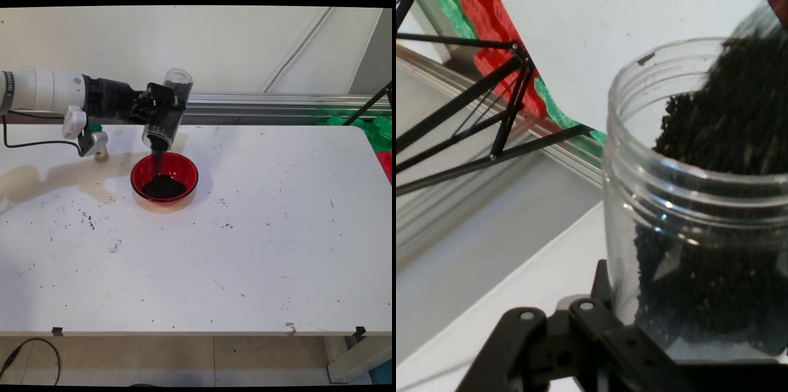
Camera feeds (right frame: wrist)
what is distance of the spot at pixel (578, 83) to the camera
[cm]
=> About 63.3 cm from the camera.
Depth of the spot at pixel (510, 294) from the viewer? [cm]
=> Approximately 80.8 cm.
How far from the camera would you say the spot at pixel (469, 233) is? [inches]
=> Roughly 38.3 in from the viewpoint.
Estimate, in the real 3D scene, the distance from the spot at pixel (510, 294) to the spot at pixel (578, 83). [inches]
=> Around 14.6 in.
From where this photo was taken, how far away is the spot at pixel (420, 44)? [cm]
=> It's 122.5 cm away.
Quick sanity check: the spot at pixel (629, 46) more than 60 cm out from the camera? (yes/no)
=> No
